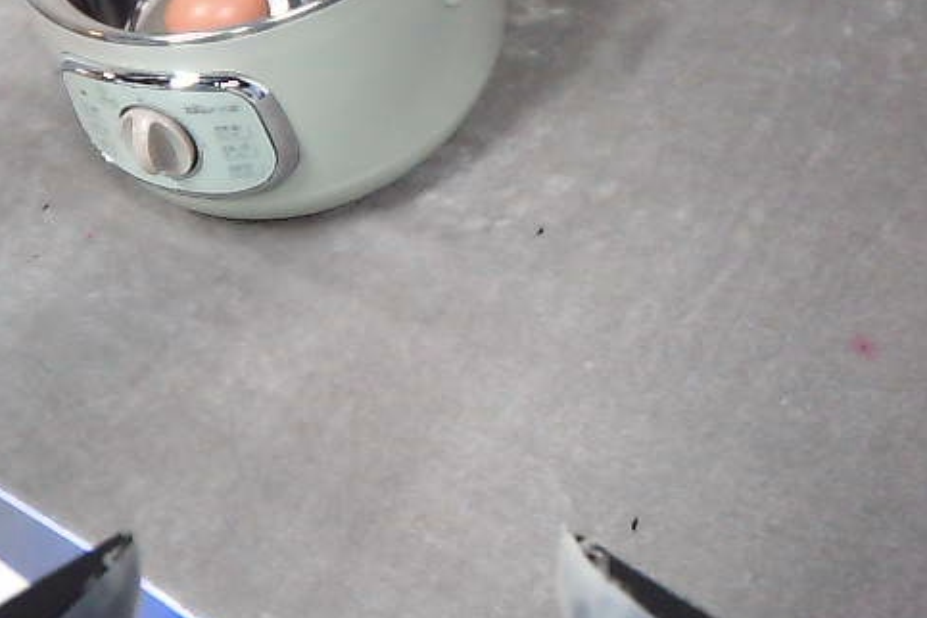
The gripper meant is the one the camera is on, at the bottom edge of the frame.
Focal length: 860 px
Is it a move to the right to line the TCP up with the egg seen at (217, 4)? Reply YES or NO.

NO

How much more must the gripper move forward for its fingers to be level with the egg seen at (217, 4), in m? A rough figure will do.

About 0.39 metres along the axis.

